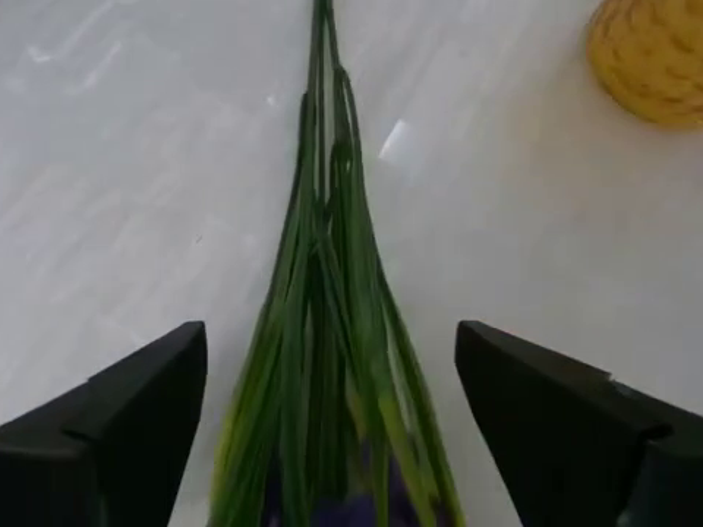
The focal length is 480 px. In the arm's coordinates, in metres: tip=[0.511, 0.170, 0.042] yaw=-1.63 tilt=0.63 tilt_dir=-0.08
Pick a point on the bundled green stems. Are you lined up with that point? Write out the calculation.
Bundled green stems: pixel (321, 337)
Where the gripper would land, going straight down: (323, 360)
Offset right in the image ≈ 0.000 m
Offset up in the image ≈ 0.006 m
Image right, in the arm's axes = (cos(yaw), sin(yaw)) = (cos(-1.63), sin(-1.63)) = (-0.059, -0.998)
Image up, in the arm's axes = (-sin(yaw), cos(yaw)) = (0.998, -0.059)
Move = offset right × image right + offset up × image up = 0.000 × (-0.059, -0.998) + 0.006 × (0.998, -0.059) = (0.006, 0.000) m
Target = tip + move = (0.511, 0.170) + (0.006, 0.000) = (0.517, 0.170) m
Distance to move = √(0.006² + 0.000²) = 0.006 m
Lined up (within 0.02 m)? 0.006 < 0.02, so yes
